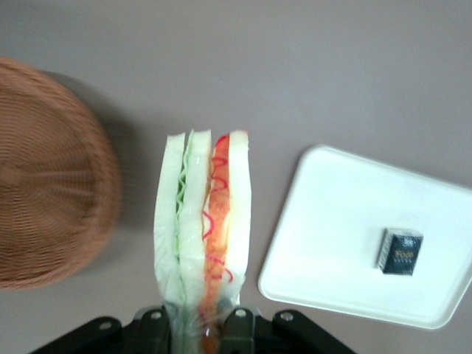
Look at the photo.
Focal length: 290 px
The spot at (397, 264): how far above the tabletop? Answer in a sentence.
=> It's 3.4 centimeters up.
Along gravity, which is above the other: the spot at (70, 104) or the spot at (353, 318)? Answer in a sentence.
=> It's the spot at (70, 104).
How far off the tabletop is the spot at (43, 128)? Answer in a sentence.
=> Its height is 1.6 centimeters.
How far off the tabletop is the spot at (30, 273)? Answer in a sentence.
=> It's 4.3 centimeters up.
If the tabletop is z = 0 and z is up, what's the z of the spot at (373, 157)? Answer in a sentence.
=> Its height is 0.0 centimeters.
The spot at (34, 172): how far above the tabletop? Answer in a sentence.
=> Its height is 1.5 centimeters.
